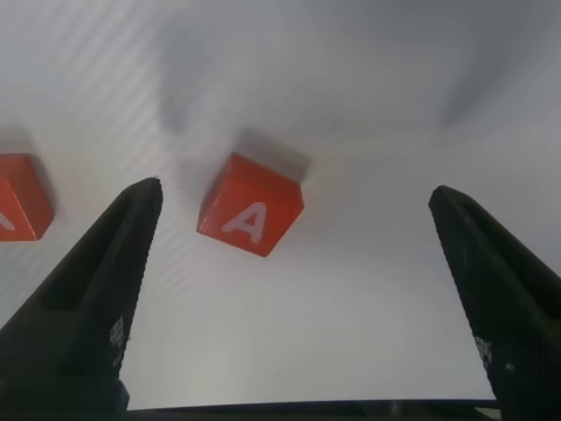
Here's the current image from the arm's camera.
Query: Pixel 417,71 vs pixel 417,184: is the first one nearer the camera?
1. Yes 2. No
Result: 1. Yes
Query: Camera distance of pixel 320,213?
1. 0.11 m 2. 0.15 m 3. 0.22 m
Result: 2. 0.15 m
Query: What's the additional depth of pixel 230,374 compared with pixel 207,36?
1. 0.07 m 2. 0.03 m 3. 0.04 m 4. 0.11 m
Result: 4. 0.11 m
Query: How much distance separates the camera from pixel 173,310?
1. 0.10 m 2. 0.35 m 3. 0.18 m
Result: 3. 0.18 m
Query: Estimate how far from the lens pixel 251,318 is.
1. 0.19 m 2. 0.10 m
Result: 1. 0.19 m
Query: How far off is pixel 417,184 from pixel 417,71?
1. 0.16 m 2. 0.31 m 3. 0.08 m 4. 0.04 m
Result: 4. 0.04 m
